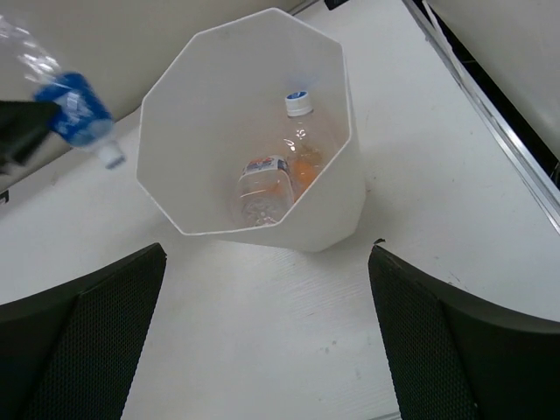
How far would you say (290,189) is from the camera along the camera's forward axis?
42.0 cm

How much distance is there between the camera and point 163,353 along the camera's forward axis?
59.4cm

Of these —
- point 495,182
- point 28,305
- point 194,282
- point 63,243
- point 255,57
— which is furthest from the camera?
point 63,243

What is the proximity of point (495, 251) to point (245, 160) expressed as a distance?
0.359 meters

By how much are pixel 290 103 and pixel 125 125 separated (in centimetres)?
50.9

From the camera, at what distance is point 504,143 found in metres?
0.490

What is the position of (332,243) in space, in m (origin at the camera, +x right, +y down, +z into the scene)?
(0.077, 0.042, 0.510)

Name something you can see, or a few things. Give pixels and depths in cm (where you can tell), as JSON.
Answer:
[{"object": "clear labelled bottle", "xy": [261, 192]}, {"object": "orange bottle", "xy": [305, 165], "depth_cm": 46.8}]

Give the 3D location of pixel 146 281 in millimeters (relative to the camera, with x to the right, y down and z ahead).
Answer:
(-52, 26, 133)

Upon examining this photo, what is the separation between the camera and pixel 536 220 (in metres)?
0.446

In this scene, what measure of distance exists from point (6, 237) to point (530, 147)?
1082mm

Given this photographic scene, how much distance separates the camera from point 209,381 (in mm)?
553

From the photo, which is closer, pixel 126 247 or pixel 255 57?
pixel 255 57

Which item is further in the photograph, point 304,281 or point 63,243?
point 63,243

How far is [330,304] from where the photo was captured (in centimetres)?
51.4

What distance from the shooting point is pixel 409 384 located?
102 mm

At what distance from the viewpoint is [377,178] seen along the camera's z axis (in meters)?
0.535

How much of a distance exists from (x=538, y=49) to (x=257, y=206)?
0.407 meters
